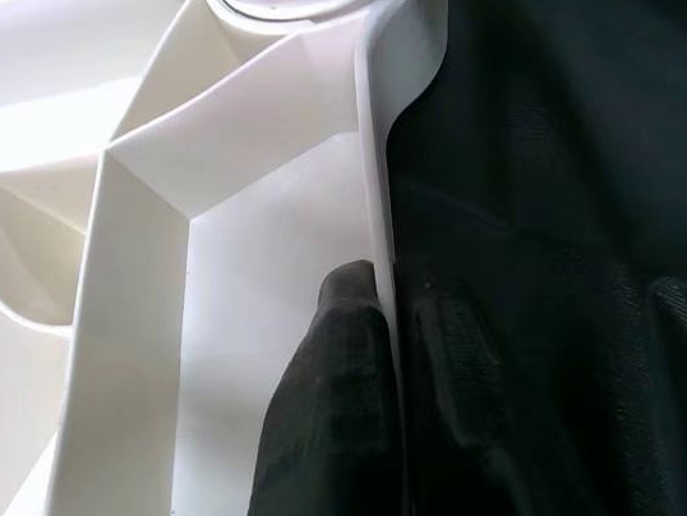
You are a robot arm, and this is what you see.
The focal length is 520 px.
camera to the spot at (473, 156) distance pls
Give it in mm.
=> Approximately 133 mm.
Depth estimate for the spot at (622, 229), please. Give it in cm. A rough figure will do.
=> Approximately 12 cm.
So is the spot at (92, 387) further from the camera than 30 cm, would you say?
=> No.
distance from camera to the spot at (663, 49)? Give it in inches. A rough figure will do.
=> Approximately 5 in.
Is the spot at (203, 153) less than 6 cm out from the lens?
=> No.
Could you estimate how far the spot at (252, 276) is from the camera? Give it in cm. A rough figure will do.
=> Approximately 14 cm.
